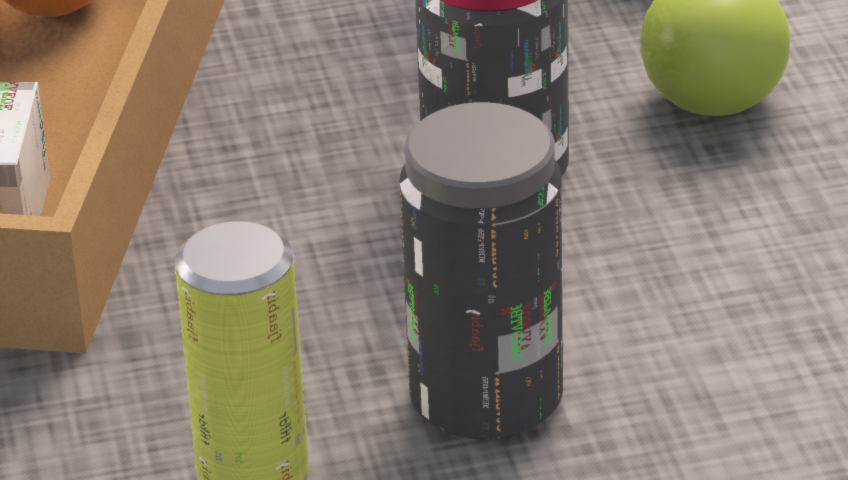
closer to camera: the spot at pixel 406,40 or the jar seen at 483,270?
jar seen at 483,270

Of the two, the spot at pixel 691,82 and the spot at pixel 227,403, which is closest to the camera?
spot at pixel 227,403

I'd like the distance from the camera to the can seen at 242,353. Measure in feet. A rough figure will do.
4

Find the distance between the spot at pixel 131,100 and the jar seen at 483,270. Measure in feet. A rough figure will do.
1

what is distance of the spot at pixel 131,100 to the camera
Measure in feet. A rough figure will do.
5

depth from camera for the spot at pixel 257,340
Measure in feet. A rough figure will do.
4

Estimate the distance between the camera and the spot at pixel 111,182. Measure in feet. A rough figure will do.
5

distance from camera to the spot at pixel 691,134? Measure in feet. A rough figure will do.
5

